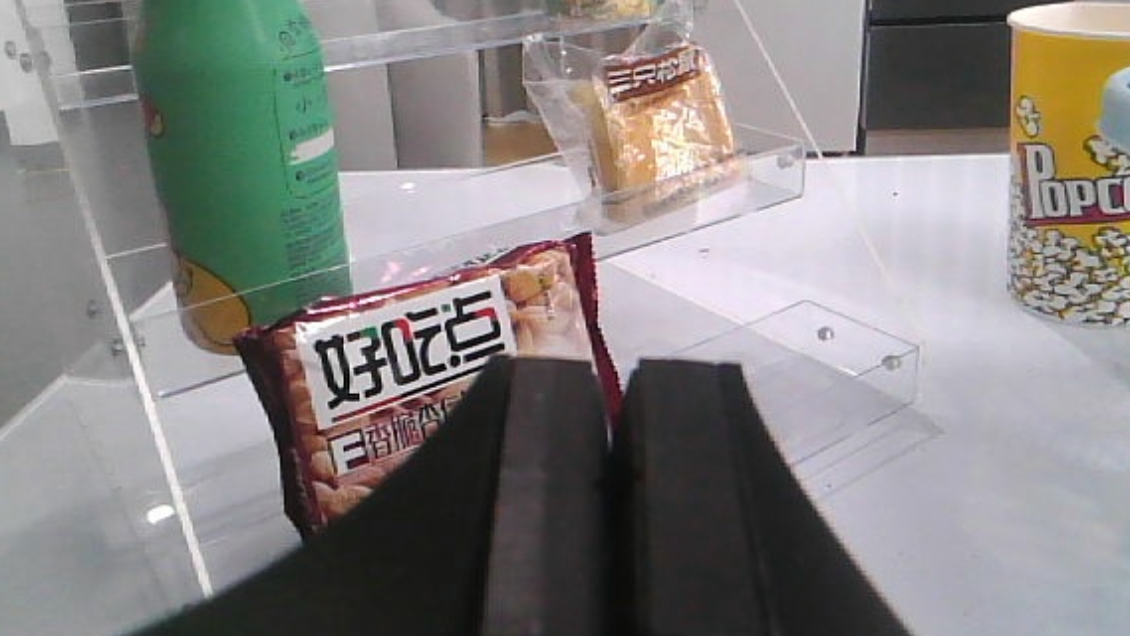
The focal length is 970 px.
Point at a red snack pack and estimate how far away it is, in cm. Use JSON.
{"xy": [360, 374], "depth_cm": 34.3}
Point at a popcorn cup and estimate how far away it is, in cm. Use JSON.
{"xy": [1079, 191], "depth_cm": 55.8}
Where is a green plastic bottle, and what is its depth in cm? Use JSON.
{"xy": [227, 56], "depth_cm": 34.0}
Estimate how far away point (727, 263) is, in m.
0.701
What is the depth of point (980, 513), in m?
0.424
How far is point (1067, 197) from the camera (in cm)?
56.3
